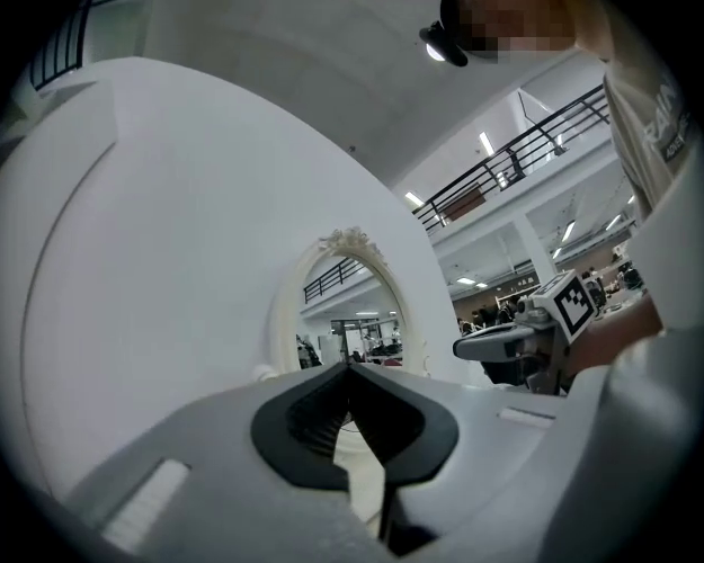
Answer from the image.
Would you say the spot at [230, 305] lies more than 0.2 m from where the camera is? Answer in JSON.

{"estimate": true}

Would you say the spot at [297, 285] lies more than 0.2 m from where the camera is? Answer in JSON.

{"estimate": true}

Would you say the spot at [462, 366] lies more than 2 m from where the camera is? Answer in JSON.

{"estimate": false}

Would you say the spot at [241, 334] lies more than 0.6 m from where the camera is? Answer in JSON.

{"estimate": false}

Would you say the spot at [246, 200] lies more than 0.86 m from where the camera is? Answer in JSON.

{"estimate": false}

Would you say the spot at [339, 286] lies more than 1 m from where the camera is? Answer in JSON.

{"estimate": false}

